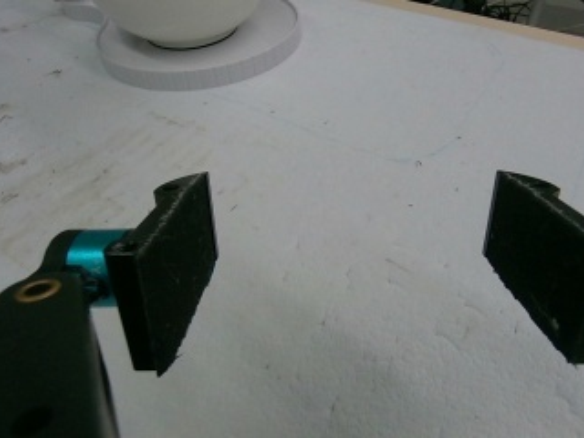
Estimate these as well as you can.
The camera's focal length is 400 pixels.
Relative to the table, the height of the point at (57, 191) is 0.000 m.
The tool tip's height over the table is 0.061 m.
